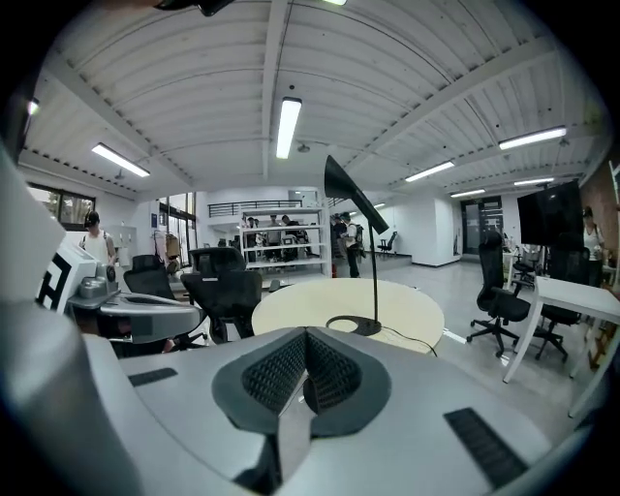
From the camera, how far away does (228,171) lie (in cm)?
303.8

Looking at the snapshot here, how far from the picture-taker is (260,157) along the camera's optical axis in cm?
266.8

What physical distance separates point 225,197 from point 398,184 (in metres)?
8.28

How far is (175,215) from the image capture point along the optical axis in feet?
17.68

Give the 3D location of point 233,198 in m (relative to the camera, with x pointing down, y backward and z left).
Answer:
(-3.102, -7.495, 4.095)

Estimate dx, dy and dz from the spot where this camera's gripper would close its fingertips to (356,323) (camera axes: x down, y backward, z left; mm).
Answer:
(242, -469, -214)

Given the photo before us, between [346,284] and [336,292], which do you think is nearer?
[336,292]

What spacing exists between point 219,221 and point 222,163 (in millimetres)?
5851

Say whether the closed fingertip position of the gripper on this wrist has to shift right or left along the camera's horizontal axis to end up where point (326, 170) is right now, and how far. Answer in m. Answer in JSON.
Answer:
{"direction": "right", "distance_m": 0.072}

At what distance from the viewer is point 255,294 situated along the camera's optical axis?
84.2 cm

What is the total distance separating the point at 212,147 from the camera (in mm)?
2038

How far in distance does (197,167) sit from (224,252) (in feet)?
10.53

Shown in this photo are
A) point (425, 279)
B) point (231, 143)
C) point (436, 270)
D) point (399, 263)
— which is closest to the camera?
point (231, 143)

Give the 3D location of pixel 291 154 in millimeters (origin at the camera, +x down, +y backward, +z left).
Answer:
(-2051, -2715, 332)

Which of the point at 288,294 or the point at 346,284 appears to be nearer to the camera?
the point at 288,294

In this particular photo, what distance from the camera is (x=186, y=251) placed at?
21.329 feet

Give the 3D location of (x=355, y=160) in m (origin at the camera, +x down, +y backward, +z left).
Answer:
(-2.100, -2.919, -1.078)

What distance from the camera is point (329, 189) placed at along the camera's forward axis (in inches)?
18.48

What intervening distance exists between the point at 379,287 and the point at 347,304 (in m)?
0.39

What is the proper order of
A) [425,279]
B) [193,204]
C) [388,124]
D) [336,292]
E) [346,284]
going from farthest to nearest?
[193,204]
[425,279]
[388,124]
[346,284]
[336,292]

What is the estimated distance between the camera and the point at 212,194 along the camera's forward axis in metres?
7.16

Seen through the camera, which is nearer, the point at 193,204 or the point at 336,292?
the point at 336,292

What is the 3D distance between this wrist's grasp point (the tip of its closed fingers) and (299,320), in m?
0.62

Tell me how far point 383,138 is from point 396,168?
1593 millimetres

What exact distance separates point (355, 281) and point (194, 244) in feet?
29.77

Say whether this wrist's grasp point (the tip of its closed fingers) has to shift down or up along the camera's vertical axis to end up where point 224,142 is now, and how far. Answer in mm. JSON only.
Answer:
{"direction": "up", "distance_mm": 1940}

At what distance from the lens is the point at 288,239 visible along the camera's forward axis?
11.848 feet
